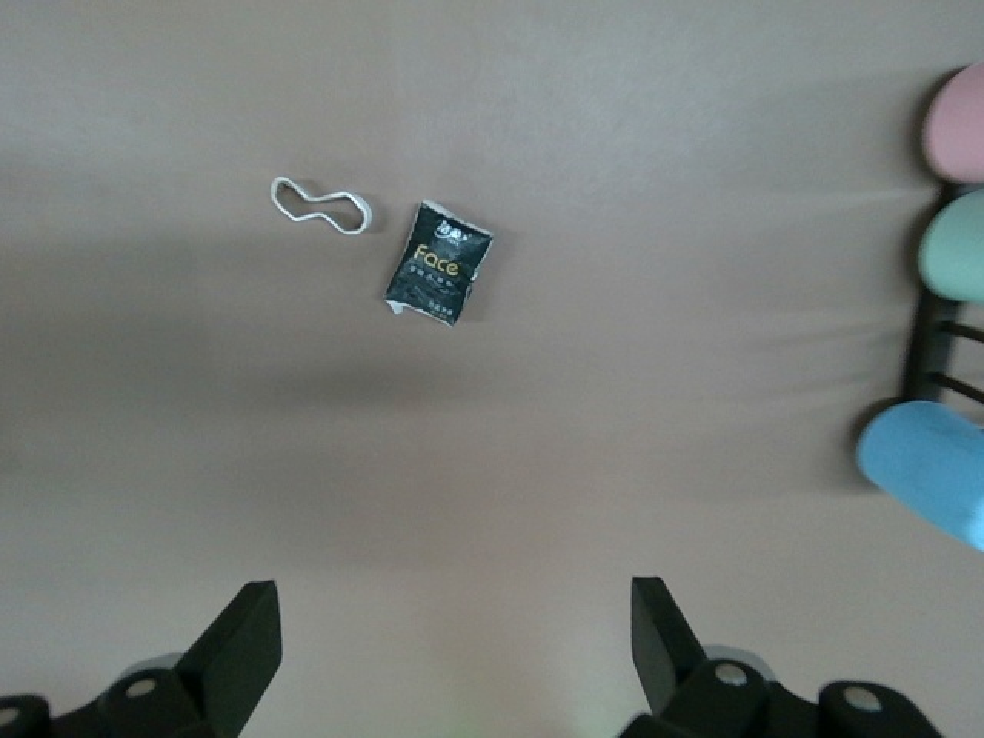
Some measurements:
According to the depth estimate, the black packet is 40.2 cm from the camera.
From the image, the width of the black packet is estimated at 5.2 cm.
